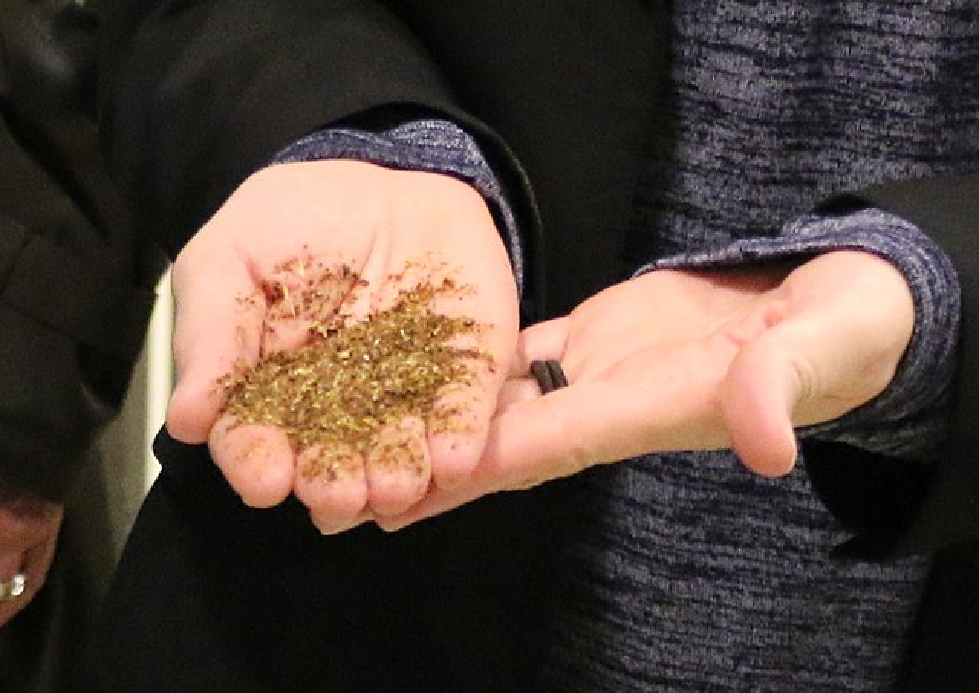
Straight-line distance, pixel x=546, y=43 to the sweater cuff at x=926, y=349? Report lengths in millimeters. 171 millimeters
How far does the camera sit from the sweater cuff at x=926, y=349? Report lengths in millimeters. 529 millimeters
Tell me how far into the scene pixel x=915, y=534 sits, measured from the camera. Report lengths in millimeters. 556 millimeters
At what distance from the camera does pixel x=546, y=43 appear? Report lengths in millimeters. 605 millimeters
